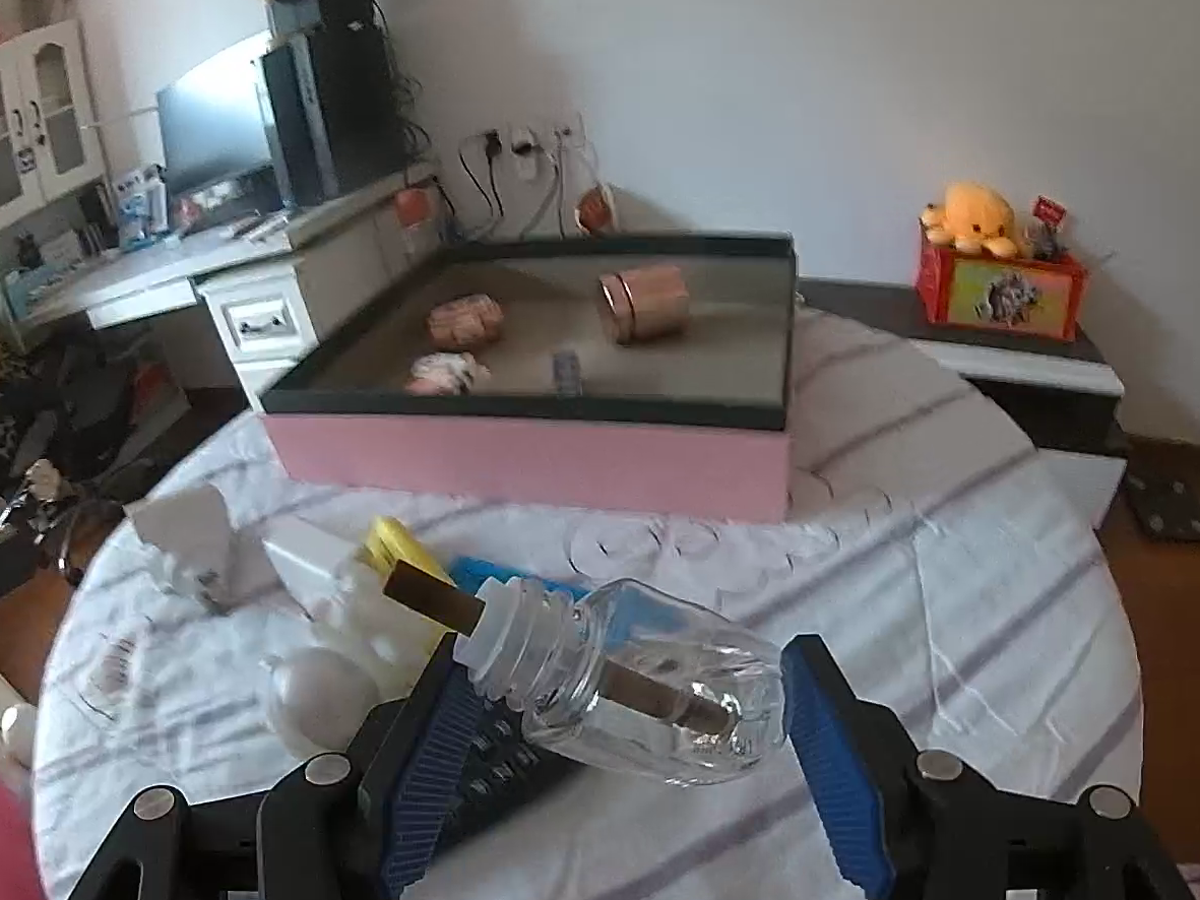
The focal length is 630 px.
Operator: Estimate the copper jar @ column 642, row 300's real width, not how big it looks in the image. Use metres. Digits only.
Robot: 0.056
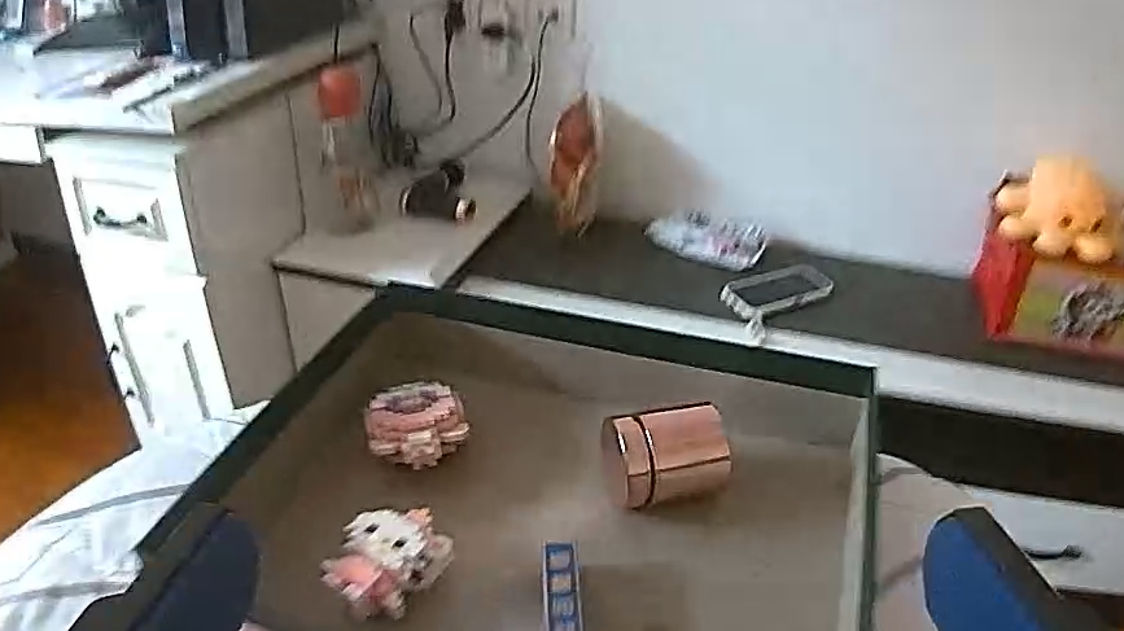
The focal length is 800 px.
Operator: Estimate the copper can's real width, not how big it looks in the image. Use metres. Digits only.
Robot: 0.055
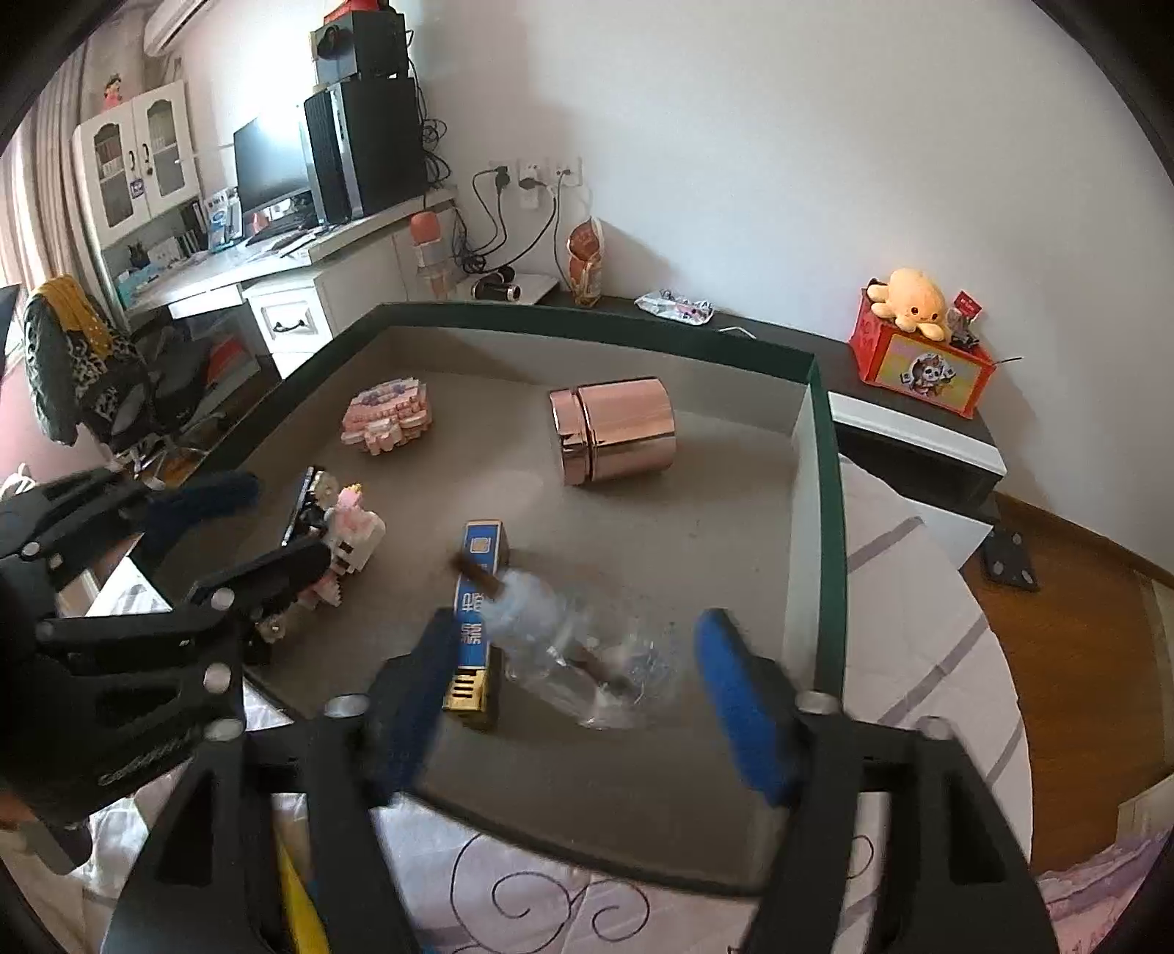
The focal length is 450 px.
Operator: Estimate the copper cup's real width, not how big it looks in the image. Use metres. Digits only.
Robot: 0.051
